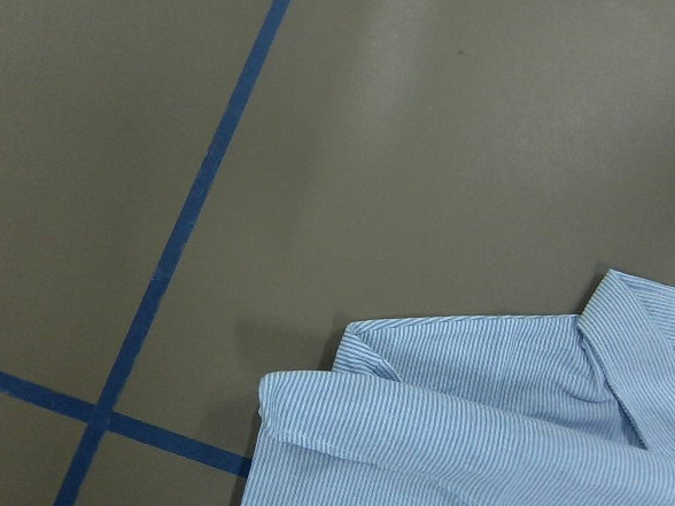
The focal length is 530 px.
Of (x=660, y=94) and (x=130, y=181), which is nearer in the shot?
(x=130, y=181)

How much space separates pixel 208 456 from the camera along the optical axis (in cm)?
28.8

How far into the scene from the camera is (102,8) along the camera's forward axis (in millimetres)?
319

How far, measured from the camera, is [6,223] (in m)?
0.292

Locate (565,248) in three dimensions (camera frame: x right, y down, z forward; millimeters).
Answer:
(143, -3, 337)

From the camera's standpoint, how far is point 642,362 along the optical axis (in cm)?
33.1

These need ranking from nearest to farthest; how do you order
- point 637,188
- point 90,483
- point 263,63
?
point 90,483, point 263,63, point 637,188

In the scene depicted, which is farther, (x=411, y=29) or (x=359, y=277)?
(x=411, y=29)

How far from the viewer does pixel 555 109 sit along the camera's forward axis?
1.153ft

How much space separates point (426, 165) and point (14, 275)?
244 millimetres

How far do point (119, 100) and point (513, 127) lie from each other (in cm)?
24.4

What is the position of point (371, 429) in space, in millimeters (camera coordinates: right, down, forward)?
(17, 89, 271)

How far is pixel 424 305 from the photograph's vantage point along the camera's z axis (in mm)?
318

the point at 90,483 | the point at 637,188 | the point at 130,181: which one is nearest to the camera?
the point at 90,483

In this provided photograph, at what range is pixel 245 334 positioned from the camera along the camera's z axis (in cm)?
30.1

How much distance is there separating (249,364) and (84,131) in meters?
0.164

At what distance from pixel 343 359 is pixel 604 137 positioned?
0.748 feet

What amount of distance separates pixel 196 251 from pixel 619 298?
259mm

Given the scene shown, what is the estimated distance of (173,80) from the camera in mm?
318

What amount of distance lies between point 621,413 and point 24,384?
0.340 meters

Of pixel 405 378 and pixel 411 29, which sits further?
pixel 411 29

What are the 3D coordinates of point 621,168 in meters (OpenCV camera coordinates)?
(0.187, -0.056, 0.352)

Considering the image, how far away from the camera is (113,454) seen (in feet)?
0.924
